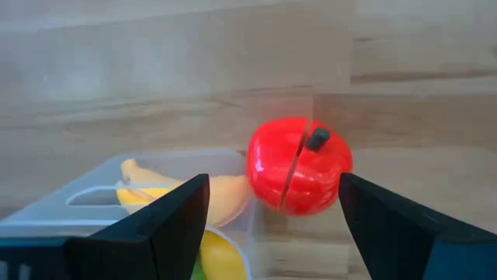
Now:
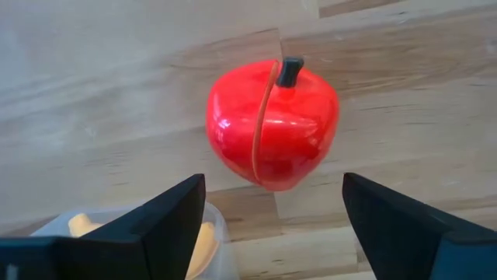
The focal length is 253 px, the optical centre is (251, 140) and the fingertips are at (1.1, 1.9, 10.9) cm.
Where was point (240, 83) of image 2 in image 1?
[277, 139]
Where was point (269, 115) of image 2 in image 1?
[298, 170]
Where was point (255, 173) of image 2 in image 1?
[281, 208]
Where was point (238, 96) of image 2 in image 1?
[274, 149]
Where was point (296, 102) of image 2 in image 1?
[319, 164]
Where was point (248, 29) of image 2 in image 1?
[289, 83]
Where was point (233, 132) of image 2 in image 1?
[266, 176]
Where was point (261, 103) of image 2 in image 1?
[292, 159]
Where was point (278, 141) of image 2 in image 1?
[302, 190]
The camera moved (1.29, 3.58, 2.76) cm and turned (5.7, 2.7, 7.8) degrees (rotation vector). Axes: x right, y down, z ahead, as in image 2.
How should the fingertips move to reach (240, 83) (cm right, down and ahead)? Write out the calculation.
In image 1: (277, 139)
Lens distortion: small
Corrected for the turn = (277, 139) rotated by (-5.7, -2.7, -7.8) degrees = (266, 161)
Shift in y = 161 − 83 = 78 px
Pixels from centre = 161 − 140 = 21 px
Depth = (focal length × move down − pixels from centre × move ahead) / shift = (253 × 3.58 − 21 × 2.76) / 78 = (905.74 − 57.96) / 78 = 847.78 / 78 = 10.9 cm
Right of the camera = (x − centre x) × depth / focal length = (240 − 251) × 10.9 / 253 = -0.5 cm
Down from the camera = (y − centre y) × depth / focal length = (83 − 140) × 10.9 / 253 = -2.5 cm
Offset = (right, down, depth) − fingertips = (-0.5, -2.5, 10.9) − (1.1, 1.9, 10.9) = (-1.6, -4.4, 0.0) cm
Between the fingers? no
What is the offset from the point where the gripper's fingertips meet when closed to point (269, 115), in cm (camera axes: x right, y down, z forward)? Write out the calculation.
In image 1: (298, 170)
Lens distortion: small
Corrected for the turn = (298, 170) rotated by (-5.7, -2.7, -7.8) degrees = (292, 190)
Shift in y = 190 − 115 = 75 px
Pixels from centre = 190 − 140 = 50 px
Depth = (focal length × move down − pixels from centre × move ahead) / shift = (253 × 3.58 − 50 × 2.76) / 75 = (905.74 − 138) / 75 = 767.74 / 75 = 10.2 cm
Right of the camera = (x − centre x) × depth / focal length = (269 − 251) × 10.2 / 253 = 0.7 cm
Down from the camera = (y − centre y) × depth / focal length = (115 − 140) × 10.2 / 253 = -1.0 cm
Offset = (right, down, depth) − fingertips = (0.7, -1.0, 10.2) − (1.1, 1.9, 10.9) = (-0.4, -2.9, -0.7) cm
Between the fingers? no
